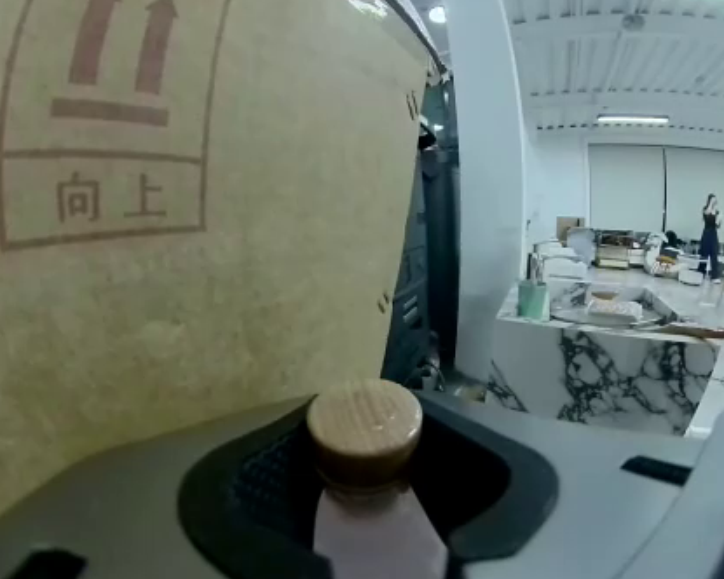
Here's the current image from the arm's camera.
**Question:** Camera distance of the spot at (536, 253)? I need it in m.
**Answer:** ~0.610 m

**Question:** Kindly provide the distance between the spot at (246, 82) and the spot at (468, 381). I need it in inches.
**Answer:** ~49.9 in

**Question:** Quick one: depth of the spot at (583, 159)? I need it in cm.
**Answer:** ~407.6 cm

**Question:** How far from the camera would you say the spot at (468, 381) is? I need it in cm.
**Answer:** ~111.9 cm

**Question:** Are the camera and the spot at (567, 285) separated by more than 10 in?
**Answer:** Yes

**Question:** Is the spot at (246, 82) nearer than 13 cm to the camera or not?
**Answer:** Yes

